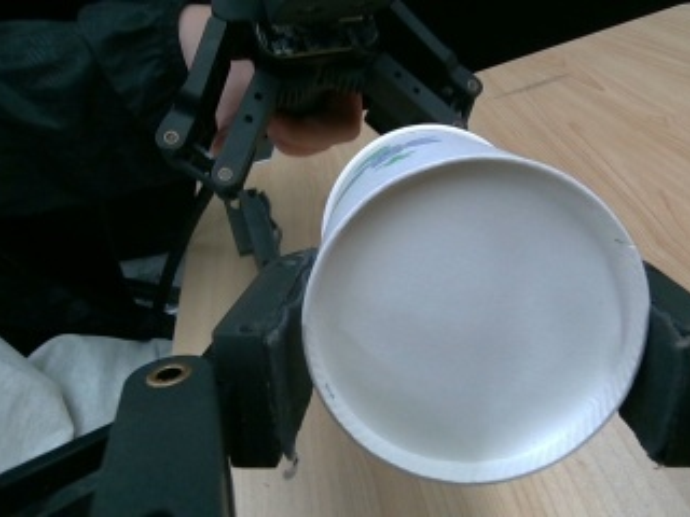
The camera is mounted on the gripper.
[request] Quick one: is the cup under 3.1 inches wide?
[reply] Yep.
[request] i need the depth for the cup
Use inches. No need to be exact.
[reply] 3
